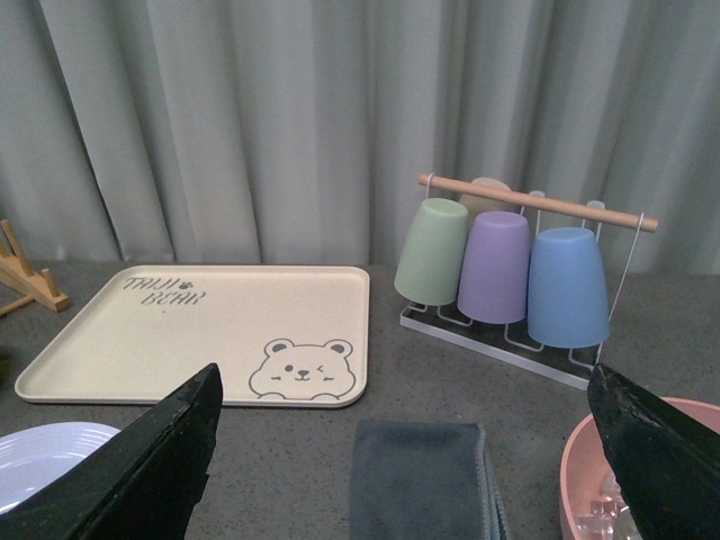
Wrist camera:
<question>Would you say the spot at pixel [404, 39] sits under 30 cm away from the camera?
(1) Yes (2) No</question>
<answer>(2)</answer>
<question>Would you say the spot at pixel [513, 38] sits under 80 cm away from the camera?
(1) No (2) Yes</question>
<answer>(2)</answer>
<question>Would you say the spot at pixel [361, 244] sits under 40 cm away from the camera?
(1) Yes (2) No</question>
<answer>(2)</answer>
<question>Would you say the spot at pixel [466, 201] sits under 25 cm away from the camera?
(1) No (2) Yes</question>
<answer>(1)</answer>
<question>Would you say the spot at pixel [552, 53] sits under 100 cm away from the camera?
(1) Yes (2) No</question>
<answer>(1)</answer>
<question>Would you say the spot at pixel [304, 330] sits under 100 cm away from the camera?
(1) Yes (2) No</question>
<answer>(1)</answer>
